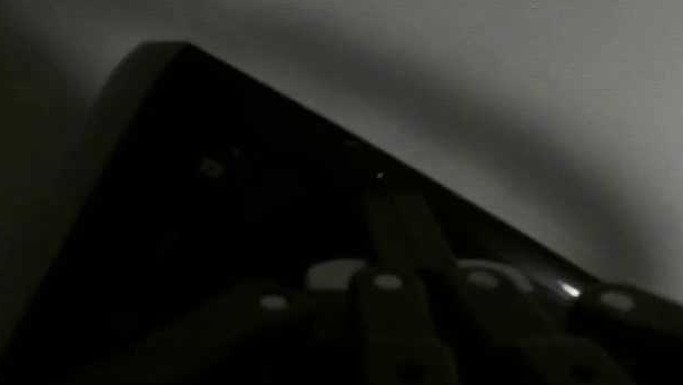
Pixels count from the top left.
Query: The spot at [557, 379] or the spot at [594, 230]: which one is farther away from the camera? Return JSON.
Result: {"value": "spot at [594, 230]"}
Query: The spot at [535, 59]: how much farther than the spot at [488, 280]? Answer in centimetres. Return JSON.
Result: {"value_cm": 6.6}
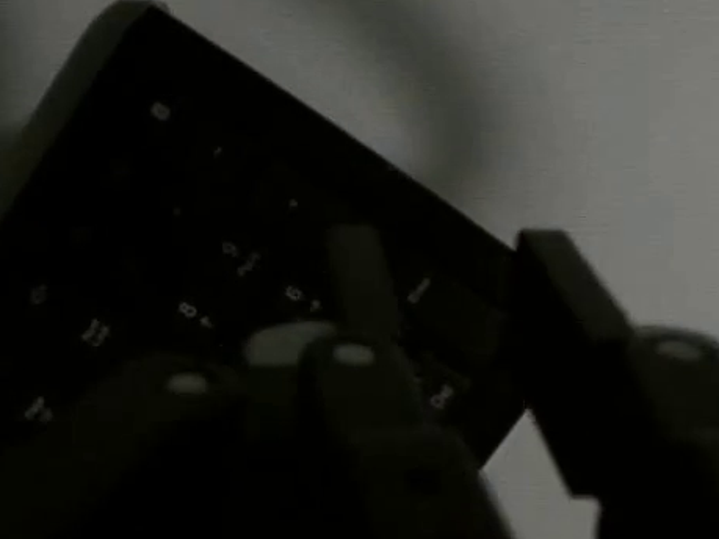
Query: The spot at [99, 448] or the spot at [467, 154]: which one is farther away from the camera? Return JSON.
Result: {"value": "spot at [467, 154]"}
Query: The spot at [373, 97]: how much farther than the spot at [182, 390]? Answer in centimetres. Return JSON.
Result: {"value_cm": 18.7}
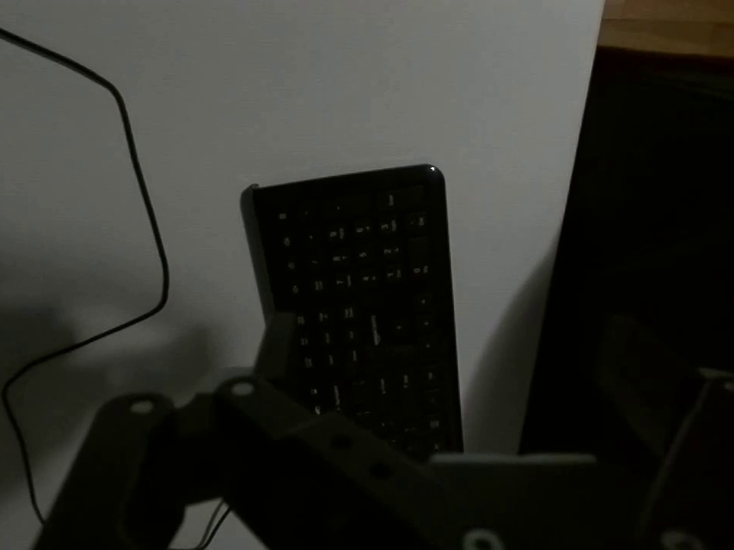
Query: The spot at [373, 315] or the spot at [326, 449]: which one is farther away from the camera? Return JSON.
Result: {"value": "spot at [373, 315]"}
